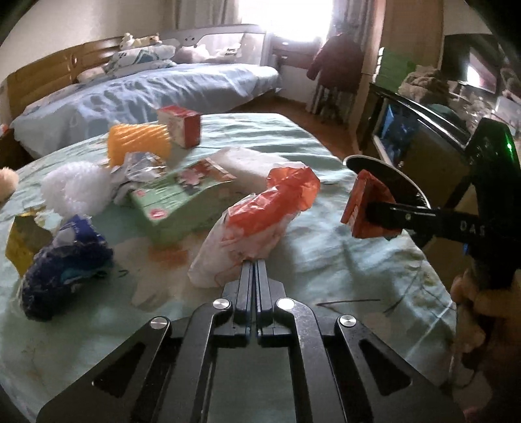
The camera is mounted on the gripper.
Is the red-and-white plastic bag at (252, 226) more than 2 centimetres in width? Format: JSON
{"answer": true}
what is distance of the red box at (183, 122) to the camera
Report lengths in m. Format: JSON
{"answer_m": 0.241}
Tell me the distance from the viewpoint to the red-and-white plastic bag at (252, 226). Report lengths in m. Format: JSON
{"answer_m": 0.127}
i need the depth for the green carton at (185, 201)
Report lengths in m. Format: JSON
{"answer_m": 0.147}
